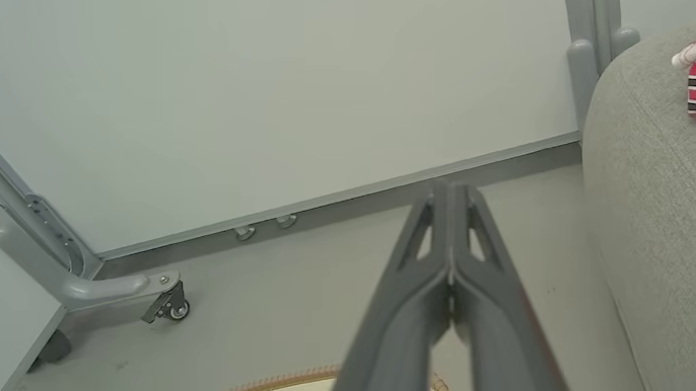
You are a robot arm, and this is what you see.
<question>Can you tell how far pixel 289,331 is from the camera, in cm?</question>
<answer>79.2</answer>
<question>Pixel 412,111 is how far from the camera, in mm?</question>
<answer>781</answer>
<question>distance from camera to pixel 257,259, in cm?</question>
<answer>96.6</answer>
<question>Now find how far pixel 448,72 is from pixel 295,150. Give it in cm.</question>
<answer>28.6</answer>
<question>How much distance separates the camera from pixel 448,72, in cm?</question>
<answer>73.2</answer>
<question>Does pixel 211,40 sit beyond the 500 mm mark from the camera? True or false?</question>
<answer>true</answer>
